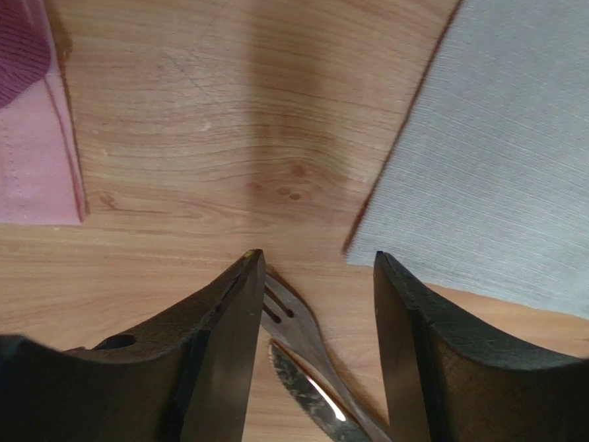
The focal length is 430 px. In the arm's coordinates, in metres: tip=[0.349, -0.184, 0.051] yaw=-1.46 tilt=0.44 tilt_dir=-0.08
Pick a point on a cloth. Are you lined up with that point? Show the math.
Cloth: at (554, 206)
Going straight down, the gripper lands at: (312, 214)
Offset right in the image ≈ 0.108 m
Offset up in the image ≈ 0.001 m
Image right, in the arm's axes = (cos(yaw), sin(yaw)) = (cos(-1.46), sin(-1.46)) = (0.111, -0.994)
Image up, in the arm's axes = (-sin(yaw), cos(yaw)) = (0.994, 0.111)
Move = offset right × image right + offset up × image up = 0.108 × (0.111, -0.994) + 0.001 × (0.994, 0.111) = (0.013, -0.107) m
Goal = tip + move = (0.349, -0.184) + (0.013, -0.107) = (0.362, -0.291) m
Length of the move = √(0.013² + (-0.107)²) = 0.108 m
Lined up (within 0.02 m)? 0.108 ≥ 0.02, so no
